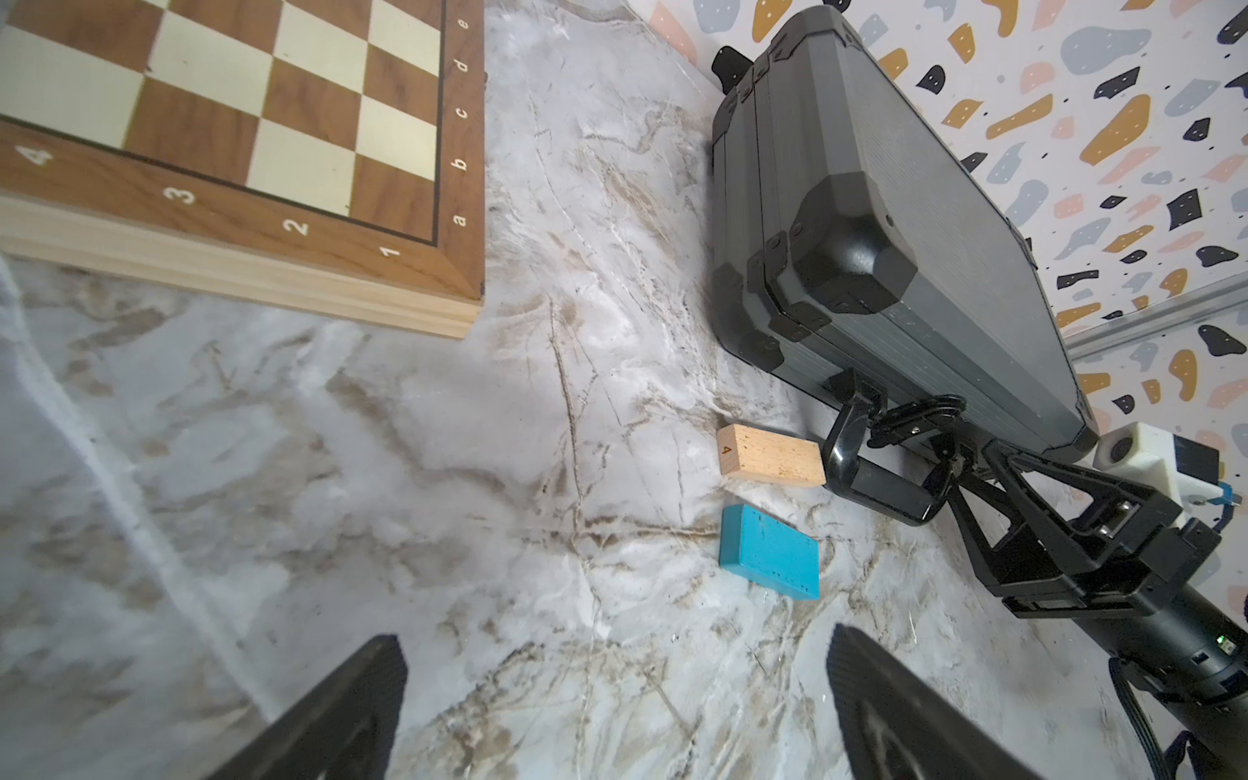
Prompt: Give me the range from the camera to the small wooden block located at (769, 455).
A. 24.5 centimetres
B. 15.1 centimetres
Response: A

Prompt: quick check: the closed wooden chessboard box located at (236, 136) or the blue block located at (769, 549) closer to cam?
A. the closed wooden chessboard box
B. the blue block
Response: A

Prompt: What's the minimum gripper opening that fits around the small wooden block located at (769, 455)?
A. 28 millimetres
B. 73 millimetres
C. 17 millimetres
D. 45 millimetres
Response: A

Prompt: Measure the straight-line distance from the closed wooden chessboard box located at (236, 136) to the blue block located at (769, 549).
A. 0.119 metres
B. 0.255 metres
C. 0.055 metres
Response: B

